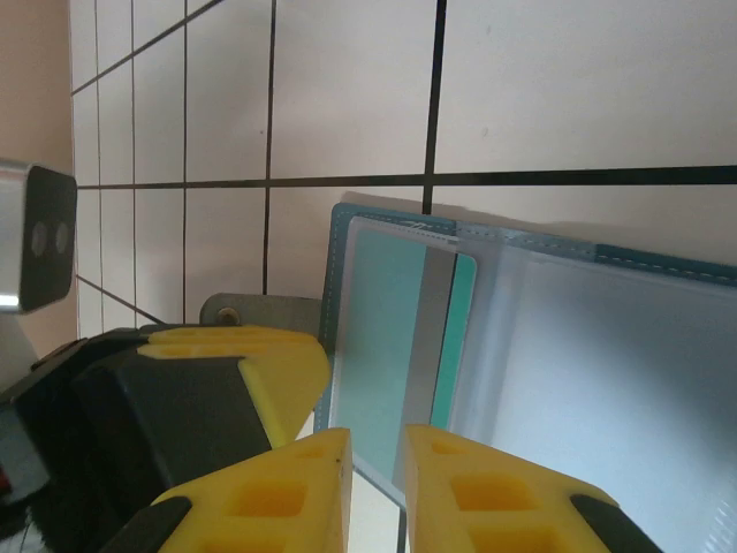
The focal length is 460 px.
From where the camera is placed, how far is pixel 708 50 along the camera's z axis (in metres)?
0.10

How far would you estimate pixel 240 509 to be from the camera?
68mm

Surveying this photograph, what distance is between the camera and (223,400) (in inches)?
5.37

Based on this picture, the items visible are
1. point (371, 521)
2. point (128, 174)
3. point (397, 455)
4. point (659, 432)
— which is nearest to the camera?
point (659, 432)

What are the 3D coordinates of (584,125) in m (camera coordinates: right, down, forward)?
(0.055, -0.040, 0.115)

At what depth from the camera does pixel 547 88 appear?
12.1 cm

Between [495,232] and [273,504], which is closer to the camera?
[273,504]

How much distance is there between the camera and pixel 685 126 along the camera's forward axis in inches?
3.93

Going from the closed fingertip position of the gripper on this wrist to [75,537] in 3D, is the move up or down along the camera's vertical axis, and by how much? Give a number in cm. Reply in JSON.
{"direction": "down", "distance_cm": 3.2}

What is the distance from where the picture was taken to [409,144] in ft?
0.51

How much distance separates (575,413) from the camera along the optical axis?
114 millimetres

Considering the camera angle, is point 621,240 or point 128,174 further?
point 128,174

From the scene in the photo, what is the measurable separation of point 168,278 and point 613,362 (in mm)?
292

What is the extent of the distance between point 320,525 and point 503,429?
0.08m

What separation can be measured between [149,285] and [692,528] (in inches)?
13.81

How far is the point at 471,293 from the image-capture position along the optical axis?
135mm

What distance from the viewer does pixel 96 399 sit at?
128 millimetres

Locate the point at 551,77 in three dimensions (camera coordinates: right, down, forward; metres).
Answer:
(0.049, -0.054, 0.121)

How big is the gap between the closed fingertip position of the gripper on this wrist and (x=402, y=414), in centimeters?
6.5

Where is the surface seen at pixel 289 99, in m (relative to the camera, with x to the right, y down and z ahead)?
(-0.036, -0.082, 0.205)

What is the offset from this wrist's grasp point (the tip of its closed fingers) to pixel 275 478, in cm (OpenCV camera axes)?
(-1.6, -0.4, -2.2)

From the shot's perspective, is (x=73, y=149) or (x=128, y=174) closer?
(x=128, y=174)

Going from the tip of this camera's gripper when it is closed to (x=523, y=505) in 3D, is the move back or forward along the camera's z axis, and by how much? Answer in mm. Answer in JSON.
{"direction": "back", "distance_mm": 27}

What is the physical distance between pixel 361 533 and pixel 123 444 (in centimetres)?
10.5

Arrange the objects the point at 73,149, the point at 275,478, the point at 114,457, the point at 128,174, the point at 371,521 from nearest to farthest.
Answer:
1. the point at 275,478
2. the point at 114,457
3. the point at 371,521
4. the point at 128,174
5. the point at 73,149

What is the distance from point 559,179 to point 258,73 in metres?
0.16
